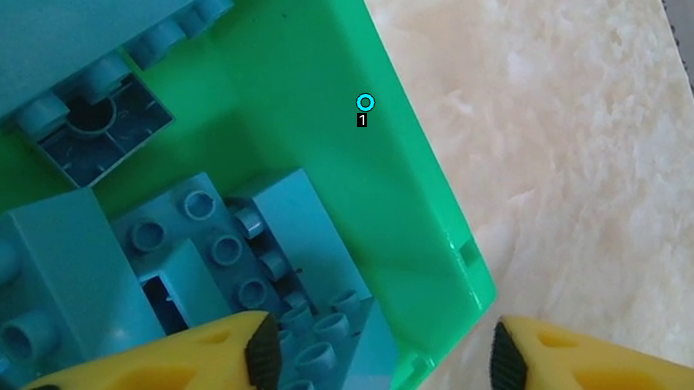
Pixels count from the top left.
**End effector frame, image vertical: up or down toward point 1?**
up

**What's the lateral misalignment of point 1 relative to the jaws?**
left 0.005 m

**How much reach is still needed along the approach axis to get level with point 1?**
around 0.051 m

